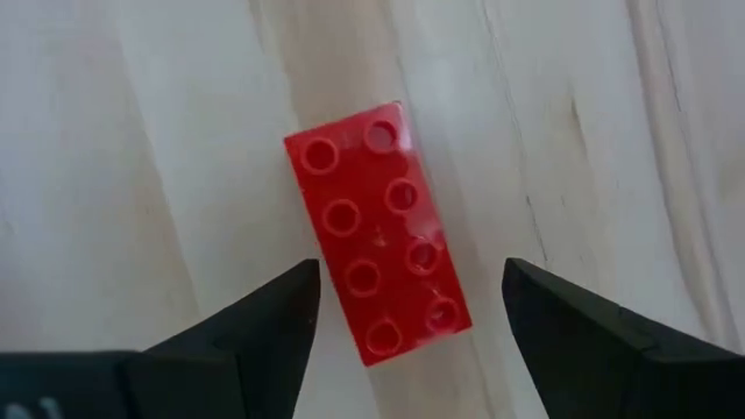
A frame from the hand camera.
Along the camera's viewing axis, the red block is nine centimetres out.
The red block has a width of three centimetres.
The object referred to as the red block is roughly six centimetres long.
